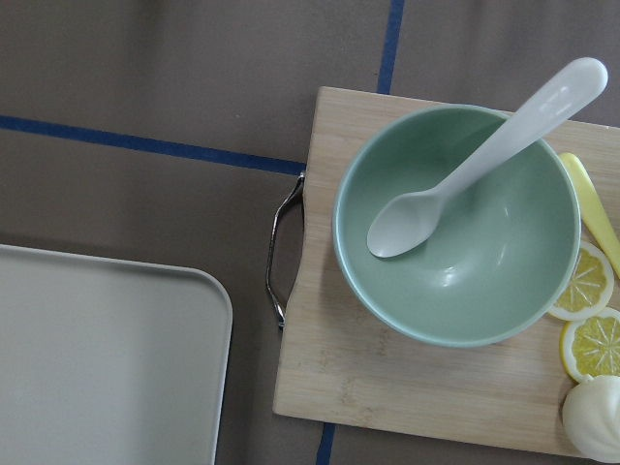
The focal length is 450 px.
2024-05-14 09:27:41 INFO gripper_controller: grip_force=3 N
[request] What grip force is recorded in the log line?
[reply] The recorded grip force is 3 N.
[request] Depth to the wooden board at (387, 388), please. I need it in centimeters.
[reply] 31.9 cm or so.
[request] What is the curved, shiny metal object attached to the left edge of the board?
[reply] It is a handle.
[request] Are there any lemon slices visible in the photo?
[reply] Yes, lemon slices are visible on the right side of the photo.
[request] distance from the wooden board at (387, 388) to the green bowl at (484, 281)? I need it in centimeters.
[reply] It's about 10.4 cm.
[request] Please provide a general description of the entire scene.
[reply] A wooden board rests on a grey-brown surface marked with blue lines, and it holds a pale green bowl with a white spoon inside. Two lemon slices, a yellow utensil-like object and a white, rounded object lie near the right side of the board. Part of a pale tray with a rounded corner is visible at the lower left.
